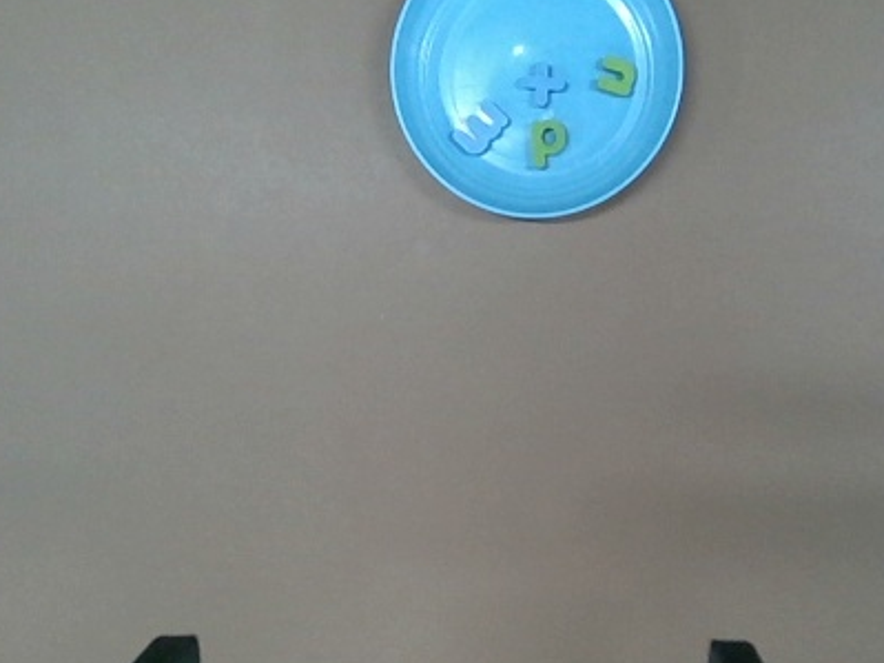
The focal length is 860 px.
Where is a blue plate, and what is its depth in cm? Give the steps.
Location: (537, 43)
Endpoints: (391, 67), (683, 67)
Size in the image = 683 - 391 = 292 px
Real size ≈ 19.9 cm
Depth = focal length × real size / size in the image = 860 × 19.9 / 292 = 58.6 cm
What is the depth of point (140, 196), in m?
0.629
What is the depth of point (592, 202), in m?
0.591
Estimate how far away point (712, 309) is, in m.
0.621
